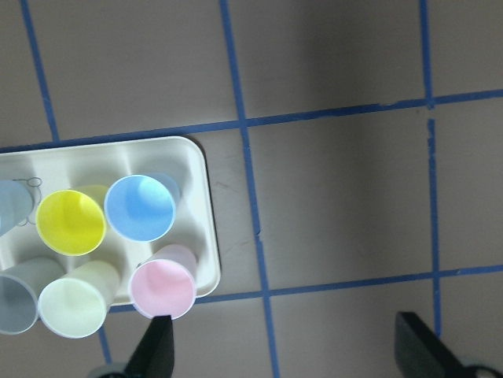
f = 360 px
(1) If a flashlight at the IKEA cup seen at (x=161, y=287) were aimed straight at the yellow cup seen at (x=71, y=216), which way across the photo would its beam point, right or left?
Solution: left
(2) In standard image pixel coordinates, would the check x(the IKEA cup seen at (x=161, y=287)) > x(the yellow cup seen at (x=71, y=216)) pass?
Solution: yes
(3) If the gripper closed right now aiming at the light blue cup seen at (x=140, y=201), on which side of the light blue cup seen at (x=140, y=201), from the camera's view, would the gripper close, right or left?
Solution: right
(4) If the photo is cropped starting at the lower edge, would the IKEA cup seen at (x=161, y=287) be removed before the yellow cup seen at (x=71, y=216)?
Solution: yes
